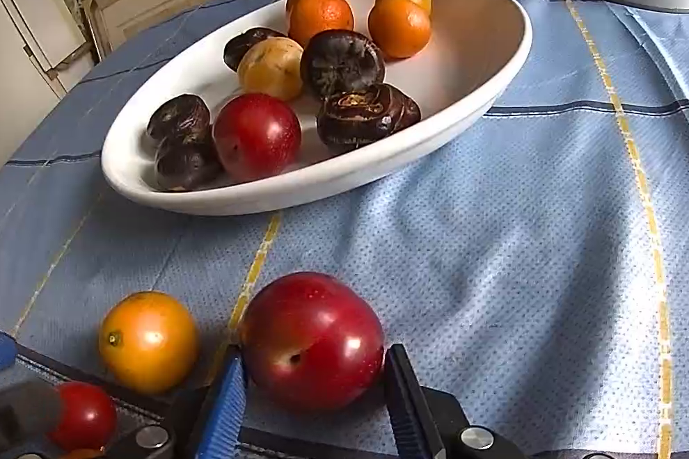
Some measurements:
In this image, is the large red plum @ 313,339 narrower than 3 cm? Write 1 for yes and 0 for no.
0

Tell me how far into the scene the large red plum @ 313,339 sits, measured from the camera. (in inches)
Roughly 4.2 in from the viewpoint.

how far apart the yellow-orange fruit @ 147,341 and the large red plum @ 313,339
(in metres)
The distance is about 0.060 m.

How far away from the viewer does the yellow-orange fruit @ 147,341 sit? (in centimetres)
Depth: 13.0 cm.

